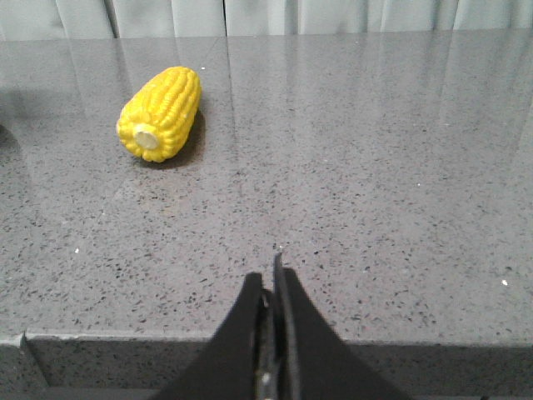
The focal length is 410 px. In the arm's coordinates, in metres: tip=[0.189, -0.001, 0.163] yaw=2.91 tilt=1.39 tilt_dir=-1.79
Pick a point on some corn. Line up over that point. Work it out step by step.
Corn: pixel (156, 120)
Where the gripper would land: below the picture
Error right in the picture ≈ -0.084 m
Error up in the picture ≈ 0.199 m
Picture right, in the arm's axes = (cos(yaw), sin(yaw)) = (cos(2.91), sin(2.91)) = (-0.973, 0.230)
Picture up, in the arm's axes = (-sin(yaw), cos(yaw)) = (-0.230, -0.973)
Move = error right × picture right + error up × picture up = -0.084 × (-0.973, 0.230) + 0.199 × (-0.230, -0.973) = (0.036, -0.213) m
Goal = tip + move = (0.189, -0.001) + (0.036, -0.213) = (0.225, -0.214) m
Length of the move = √(0.036² + (-0.213)²) = 0.216 m
Lined up already (within 0.02 m)? 0.216 ≥ 0.02, so no
